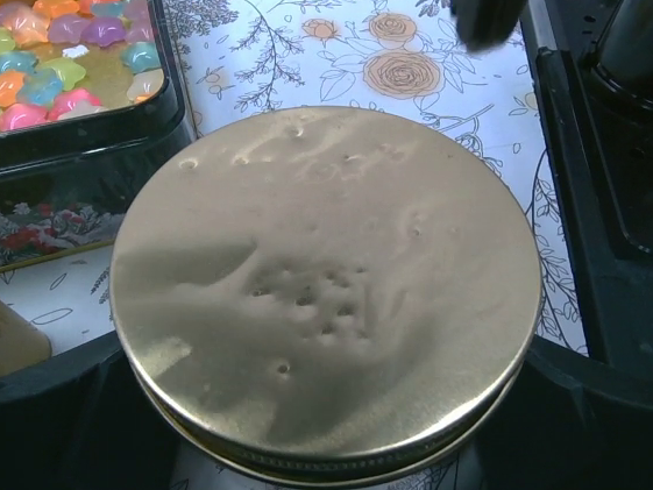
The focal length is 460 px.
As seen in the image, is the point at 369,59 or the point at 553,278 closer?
the point at 553,278

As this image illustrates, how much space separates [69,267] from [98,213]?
0.084 ft

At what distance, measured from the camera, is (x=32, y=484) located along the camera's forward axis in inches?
2.60

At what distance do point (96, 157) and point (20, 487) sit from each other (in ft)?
0.315

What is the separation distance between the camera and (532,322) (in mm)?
78

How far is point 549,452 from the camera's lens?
0.082 meters

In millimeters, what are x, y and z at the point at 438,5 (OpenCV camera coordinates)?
(64, -138, 261)

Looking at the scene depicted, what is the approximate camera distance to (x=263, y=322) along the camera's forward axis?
77 millimetres

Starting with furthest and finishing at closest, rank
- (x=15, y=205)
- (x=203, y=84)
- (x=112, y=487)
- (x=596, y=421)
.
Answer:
1. (x=203, y=84)
2. (x=15, y=205)
3. (x=112, y=487)
4. (x=596, y=421)

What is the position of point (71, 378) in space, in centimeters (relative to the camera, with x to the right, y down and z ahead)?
(-4.4, 2.3, 7.9)

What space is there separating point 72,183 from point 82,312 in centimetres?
4.4

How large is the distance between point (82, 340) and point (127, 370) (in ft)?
0.223

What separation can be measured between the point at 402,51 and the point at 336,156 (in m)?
0.162

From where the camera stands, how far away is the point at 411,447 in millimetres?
67

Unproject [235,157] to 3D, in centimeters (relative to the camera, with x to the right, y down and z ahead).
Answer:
(-2.0, -1.9, 10.0)

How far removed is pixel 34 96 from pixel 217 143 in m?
0.145

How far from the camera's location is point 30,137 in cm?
12.5

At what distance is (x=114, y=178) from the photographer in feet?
0.472

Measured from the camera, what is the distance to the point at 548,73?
8.92 inches

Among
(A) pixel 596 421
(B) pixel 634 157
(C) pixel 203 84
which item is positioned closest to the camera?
(A) pixel 596 421

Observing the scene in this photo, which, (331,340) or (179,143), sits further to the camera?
(179,143)

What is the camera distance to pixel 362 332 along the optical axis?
0.250 ft

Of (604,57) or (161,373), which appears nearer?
(161,373)
